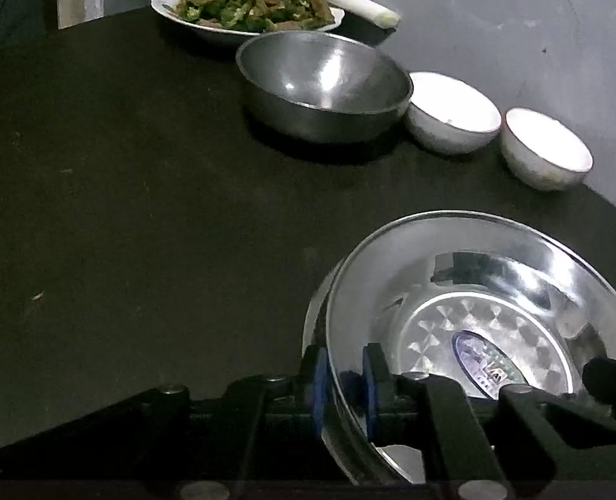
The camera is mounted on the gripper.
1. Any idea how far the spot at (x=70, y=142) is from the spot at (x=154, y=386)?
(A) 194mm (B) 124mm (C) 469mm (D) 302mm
A
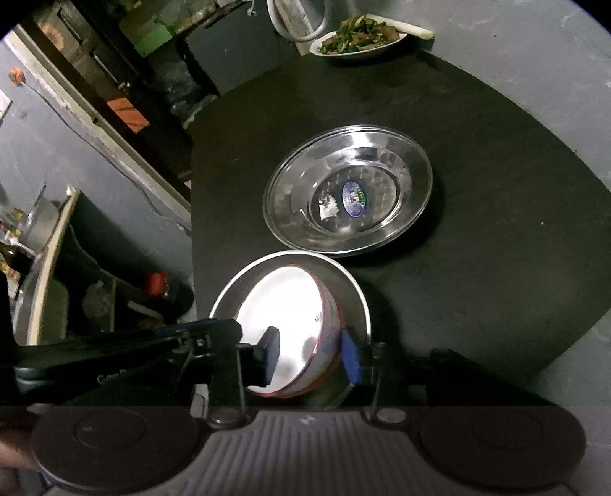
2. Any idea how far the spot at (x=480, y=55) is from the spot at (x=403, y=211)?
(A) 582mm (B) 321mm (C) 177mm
B
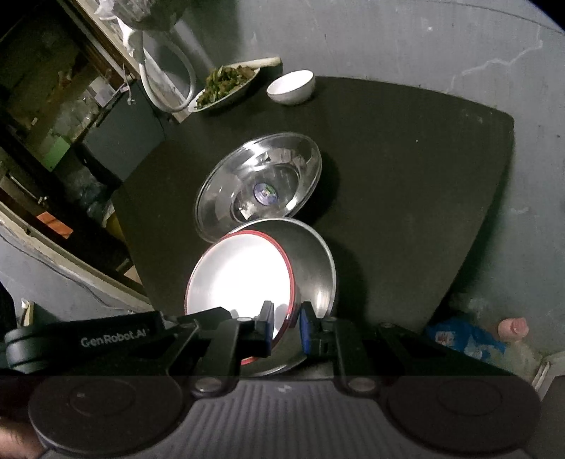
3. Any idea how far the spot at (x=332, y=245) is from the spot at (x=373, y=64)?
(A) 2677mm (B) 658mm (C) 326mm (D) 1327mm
C
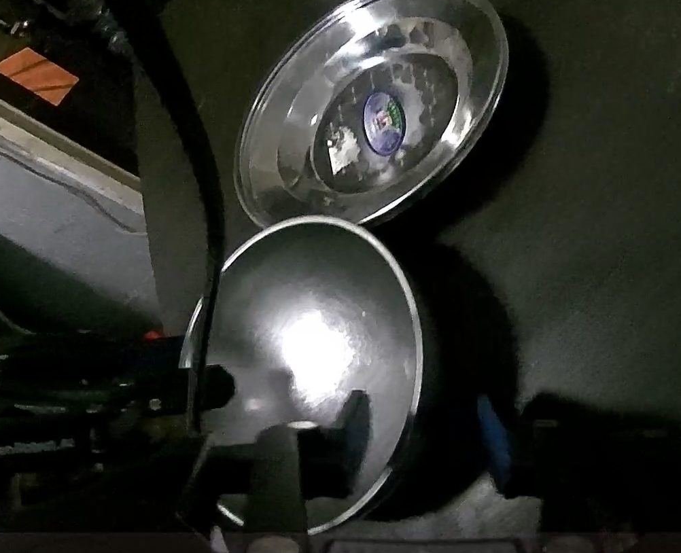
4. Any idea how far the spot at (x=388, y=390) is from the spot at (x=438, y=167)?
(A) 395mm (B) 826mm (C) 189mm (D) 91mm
D
